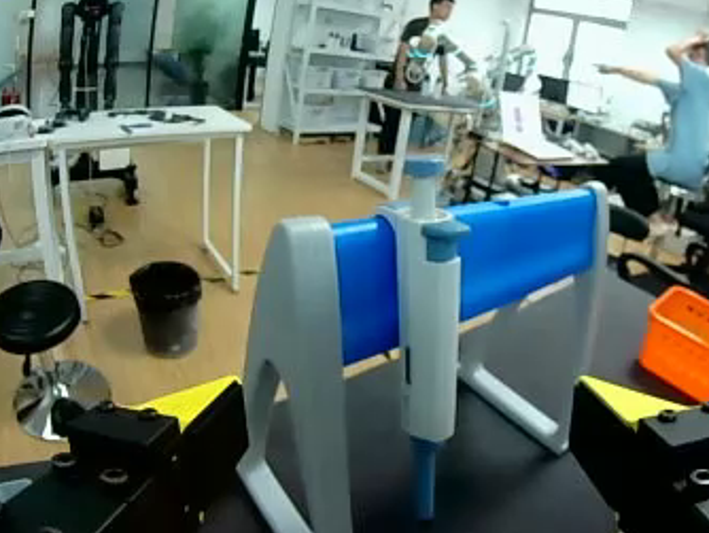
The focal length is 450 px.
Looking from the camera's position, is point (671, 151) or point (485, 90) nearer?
point (671, 151)

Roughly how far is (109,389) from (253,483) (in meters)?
1.264

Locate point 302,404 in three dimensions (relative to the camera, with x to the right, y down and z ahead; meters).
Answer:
(-0.025, 0.065, 0.204)

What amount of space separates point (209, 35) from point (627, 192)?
5.070m

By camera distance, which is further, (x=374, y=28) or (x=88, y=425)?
(x=374, y=28)

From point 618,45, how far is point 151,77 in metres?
5.829

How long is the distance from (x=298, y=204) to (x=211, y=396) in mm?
2979

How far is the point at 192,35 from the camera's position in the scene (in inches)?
190.43

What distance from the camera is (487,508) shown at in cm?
35.7

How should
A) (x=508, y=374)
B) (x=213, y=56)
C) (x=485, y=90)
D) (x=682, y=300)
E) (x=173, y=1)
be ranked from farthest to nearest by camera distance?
(x=213, y=56), (x=173, y=1), (x=485, y=90), (x=682, y=300), (x=508, y=374)

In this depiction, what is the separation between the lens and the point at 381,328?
0.730ft

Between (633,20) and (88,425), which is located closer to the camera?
(88,425)

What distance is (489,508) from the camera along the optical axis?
357 millimetres

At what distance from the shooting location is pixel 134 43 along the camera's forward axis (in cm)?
448.8

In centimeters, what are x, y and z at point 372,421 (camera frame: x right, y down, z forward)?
(1.6, 16.1, 44.8)

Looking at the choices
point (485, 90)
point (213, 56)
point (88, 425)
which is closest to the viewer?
point (88, 425)

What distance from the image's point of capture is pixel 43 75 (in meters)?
3.995

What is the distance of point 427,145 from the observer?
4.883 metres

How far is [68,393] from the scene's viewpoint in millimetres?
1236

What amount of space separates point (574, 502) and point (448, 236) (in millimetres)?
341

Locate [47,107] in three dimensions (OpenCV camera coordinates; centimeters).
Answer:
(-369.2, -172.2, 417.8)

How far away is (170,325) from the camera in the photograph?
4.807 feet

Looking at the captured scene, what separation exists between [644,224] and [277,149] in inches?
129.03
